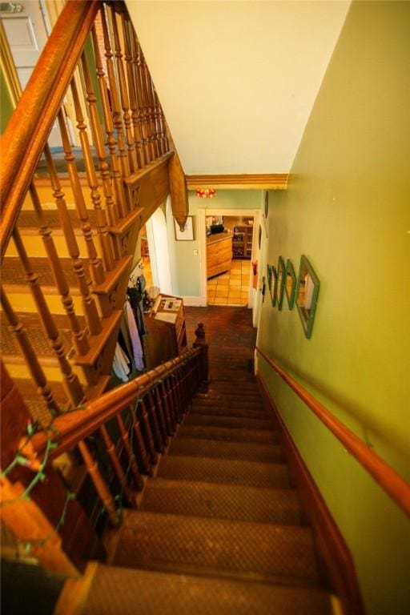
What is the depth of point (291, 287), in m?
2.226
